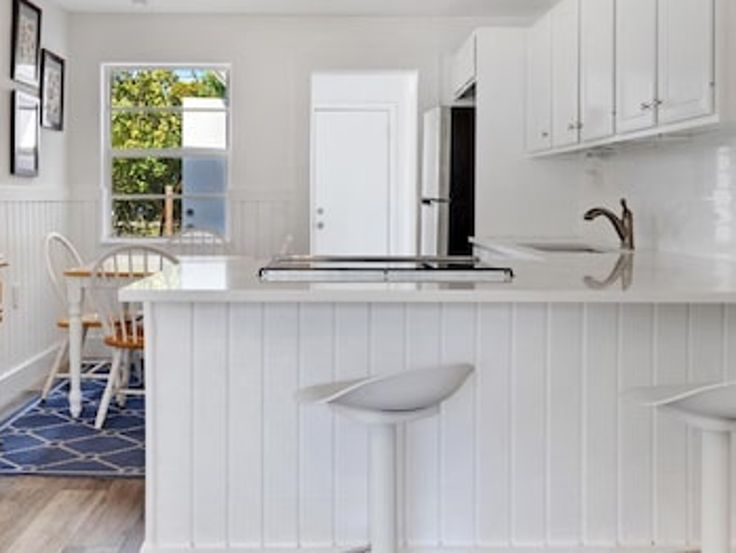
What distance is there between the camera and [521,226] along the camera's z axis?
4.59 meters

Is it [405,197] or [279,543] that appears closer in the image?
[279,543]

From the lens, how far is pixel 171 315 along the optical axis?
231 centimetres

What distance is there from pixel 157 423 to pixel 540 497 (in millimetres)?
1105

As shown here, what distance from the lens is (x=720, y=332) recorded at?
2.41 metres

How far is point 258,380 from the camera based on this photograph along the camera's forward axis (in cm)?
234

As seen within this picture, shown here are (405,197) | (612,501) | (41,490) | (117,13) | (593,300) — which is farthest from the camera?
(405,197)

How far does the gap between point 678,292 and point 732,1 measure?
85 cm

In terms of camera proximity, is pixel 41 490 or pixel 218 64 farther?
pixel 218 64

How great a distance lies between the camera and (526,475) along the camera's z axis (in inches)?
95.5

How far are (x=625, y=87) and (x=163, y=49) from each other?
3602 millimetres

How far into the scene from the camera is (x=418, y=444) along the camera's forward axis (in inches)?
94.4

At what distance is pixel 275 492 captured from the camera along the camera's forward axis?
2377 millimetres

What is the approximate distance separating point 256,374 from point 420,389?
0.67 metres

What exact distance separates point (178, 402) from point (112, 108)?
3921mm

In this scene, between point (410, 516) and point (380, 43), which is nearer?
point (410, 516)

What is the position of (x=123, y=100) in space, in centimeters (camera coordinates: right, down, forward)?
(-173, -124, 571)

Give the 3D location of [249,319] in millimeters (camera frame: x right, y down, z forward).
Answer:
(-331, 118, 2316)

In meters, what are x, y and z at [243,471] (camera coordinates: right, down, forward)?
(-0.35, 0.54, 2.36)

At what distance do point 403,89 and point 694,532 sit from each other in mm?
5478

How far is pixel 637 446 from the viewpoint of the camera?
244 cm

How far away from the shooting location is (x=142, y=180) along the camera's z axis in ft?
18.9

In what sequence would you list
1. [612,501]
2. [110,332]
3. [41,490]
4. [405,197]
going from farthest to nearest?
[405,197], [110,332], [41,490], [612,501]
